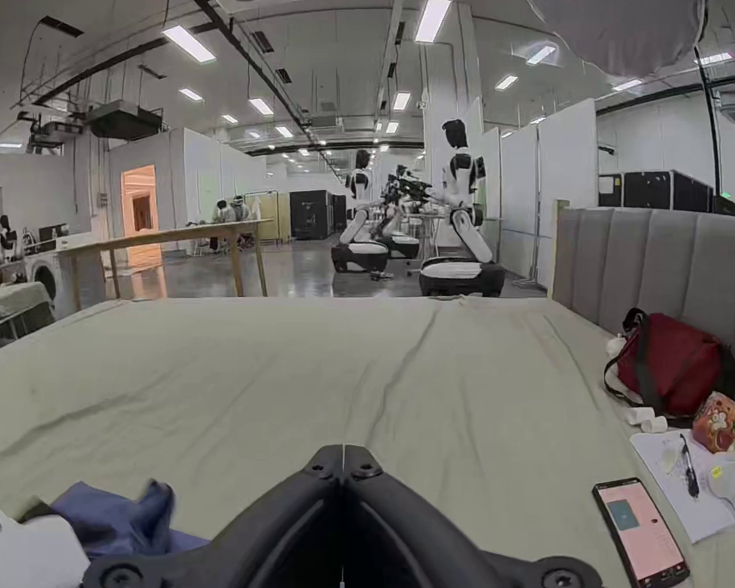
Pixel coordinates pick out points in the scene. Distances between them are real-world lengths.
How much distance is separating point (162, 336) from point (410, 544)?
0.931 m

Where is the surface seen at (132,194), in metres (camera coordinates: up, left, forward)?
(2.615, 5.790, 6.374)

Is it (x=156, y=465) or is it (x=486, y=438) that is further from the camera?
(x=486, y=438)

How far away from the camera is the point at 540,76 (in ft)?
21.323

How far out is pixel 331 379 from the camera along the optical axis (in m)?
0.580

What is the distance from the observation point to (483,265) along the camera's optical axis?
2.556 m

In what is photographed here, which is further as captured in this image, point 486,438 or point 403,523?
point 486,438

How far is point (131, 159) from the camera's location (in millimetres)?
5966

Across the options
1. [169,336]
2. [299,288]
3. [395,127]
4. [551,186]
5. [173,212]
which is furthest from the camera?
[395,127]

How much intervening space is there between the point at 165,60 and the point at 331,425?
916.0 cm

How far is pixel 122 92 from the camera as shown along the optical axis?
17.175 feet

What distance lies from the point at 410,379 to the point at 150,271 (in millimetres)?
6746

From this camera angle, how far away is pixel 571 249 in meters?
0.968

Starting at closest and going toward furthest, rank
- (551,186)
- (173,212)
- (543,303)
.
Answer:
1. (543,303)
2. (551,186)
3. (173,212)

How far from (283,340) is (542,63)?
29.831 feet

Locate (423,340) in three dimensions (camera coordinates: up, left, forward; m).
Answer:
(-0.112, -0.136, 0.762)

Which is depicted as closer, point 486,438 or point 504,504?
point 504,504

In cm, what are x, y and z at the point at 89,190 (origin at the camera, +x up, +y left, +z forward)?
(257.8, 639.7, 537.2)

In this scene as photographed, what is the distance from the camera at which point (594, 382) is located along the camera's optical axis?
51.9 cm

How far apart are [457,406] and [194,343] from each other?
64.4 cm

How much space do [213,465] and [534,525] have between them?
0.390 metres

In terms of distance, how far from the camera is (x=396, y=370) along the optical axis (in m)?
0.610

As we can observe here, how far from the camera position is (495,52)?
5.867 m
